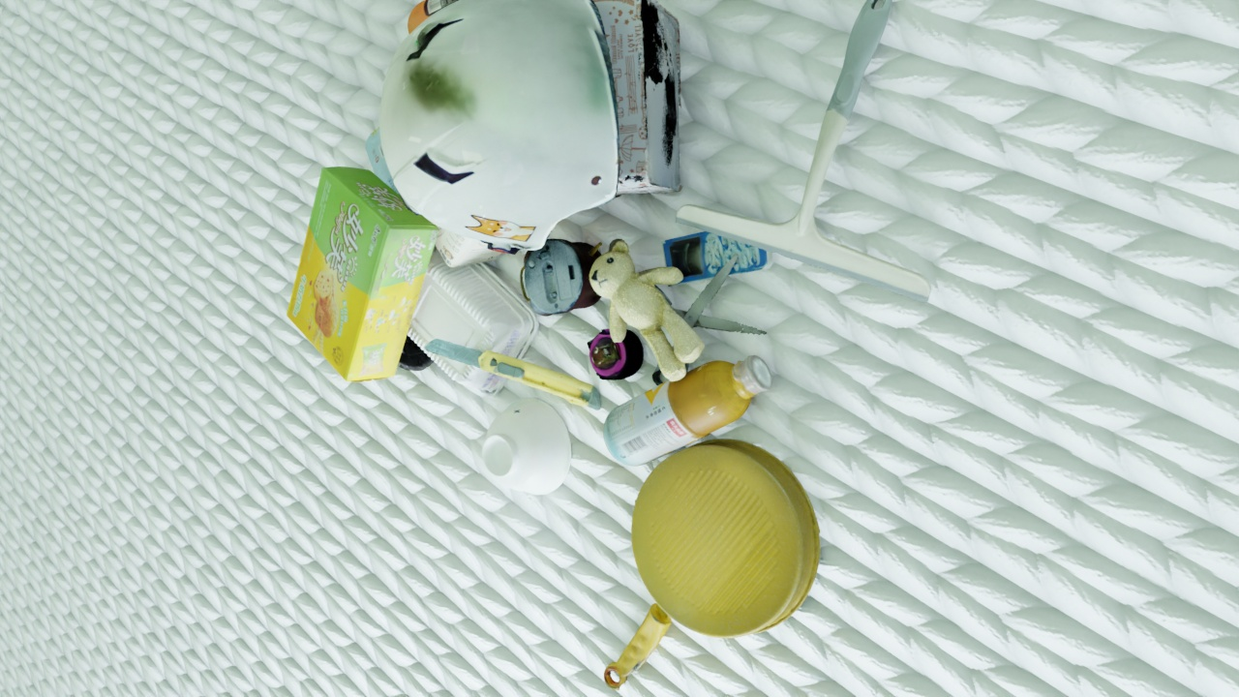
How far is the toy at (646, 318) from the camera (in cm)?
88.3
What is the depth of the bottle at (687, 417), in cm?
89.5
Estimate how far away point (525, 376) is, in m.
1.002
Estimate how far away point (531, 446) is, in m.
1.010
